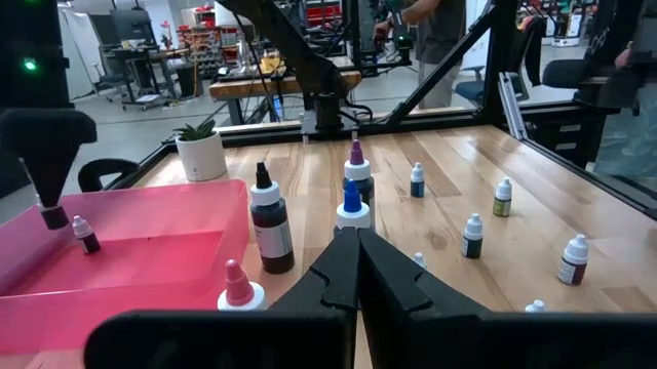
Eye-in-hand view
[request] how far till the fingertips are even with the white cap at (418,172)
(in centimetres)
[reply] about 34.8 centimetres
[request] What depth does the camera see the bottle at (268,208) at (centimetres)?
[reply] about 32.2 centimetres
[request] How far do I shift left or right to line up with the bottle at (268,208) (centimetres)?
[reply] 7.2 centimetres to the left
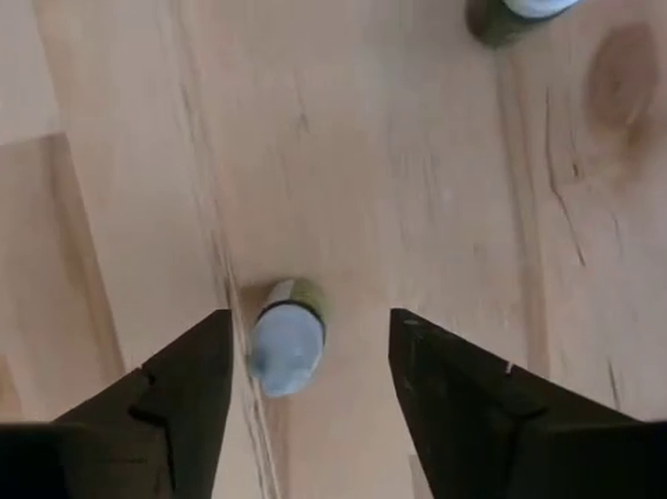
[request] What depth does the camera see the small bottle at (288,332) at (centimetres)?
[reply] about 10.9 centimetres
[request] How far do I shift left or right to line up with the small bottle at (288,332) (centimetres)?
[reply] 0.7 centimetres to the left
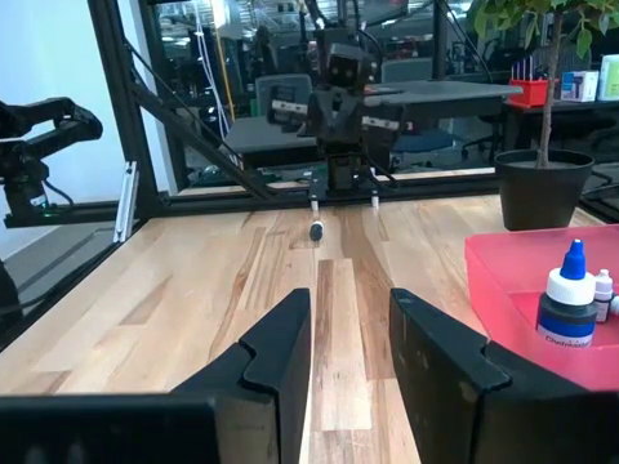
[request] What depth does the camera see the small bottle at (606,298) at (centimetres)?
[reply] about 37.4 centimetres
[request] How far do I shift left or right to line up with the small bottle at (606,298) (centimetres)?
[reply] 25.4 centimetres to the right
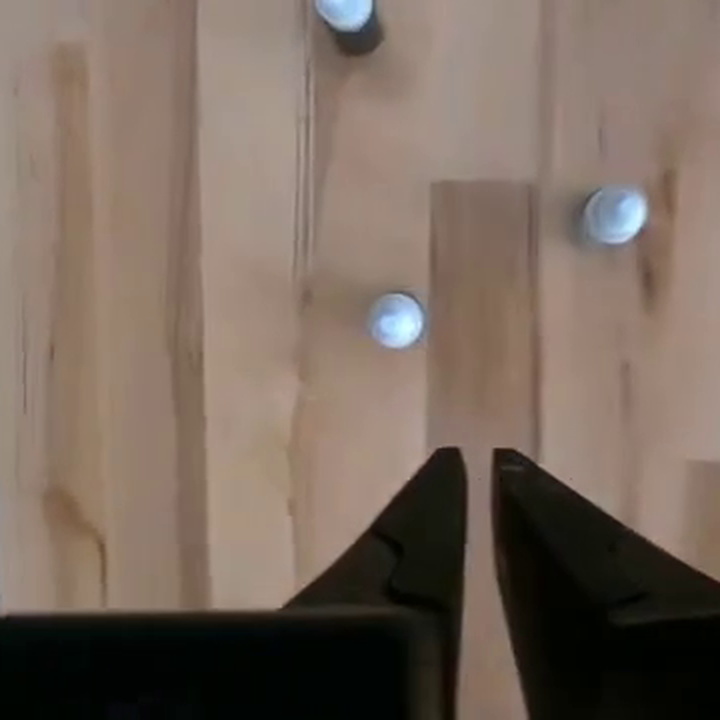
[request] What depth does the camera see the white cap at (399,319) at (centimetres)?
[reply] about 20.4 centimetres
[request] How far do I shift left or right to line up with the white cap at (399,319) (centimetres)?
[reply] 1.7 centimetres to the left
